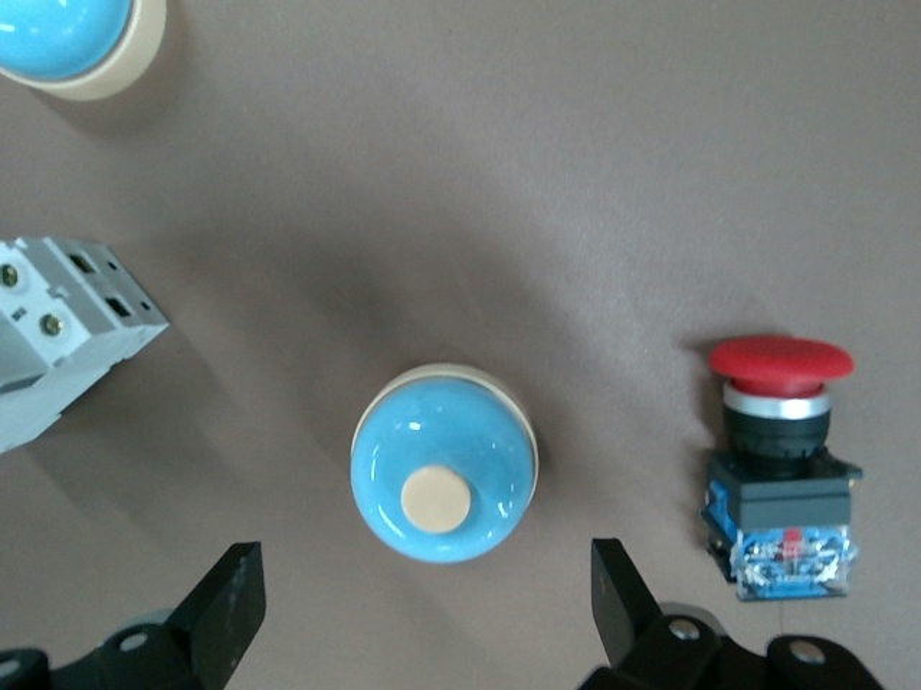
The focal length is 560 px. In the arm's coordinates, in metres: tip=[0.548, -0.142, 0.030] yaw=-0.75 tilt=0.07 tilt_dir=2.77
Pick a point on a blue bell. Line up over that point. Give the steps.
Blue bell: pixel (445, 460)
Where the gripper would land: (427, 547)
Offset right in the image ≈ 0.006 m
Offset up in the image ≈ 0.027 m
Image right, in the arm's axes = (cos(yaw), sin(yaw)) = (cos(-0.75), sin(-0.75)) = (0.732, -0.682)
Image up, in the arm's axes = (-sin(yaw), cos(yaw)) = (0.682, 0.732)
Move = offset right · image right + offset up · image up = 0.006 · (0.732, -0.682) + 0.027 · (0.682, 0.732) = (0.023, 0.016) m
New position = tip + move = (0.548, -0.142) + (0.023, 0.016) = (0.571, -0.126) m
Length of the move = √(0.023² + 0.016²) = 0.028 m
Lined up before the move (within 0.02 m)? 0.028 ≥ 0.02, so no
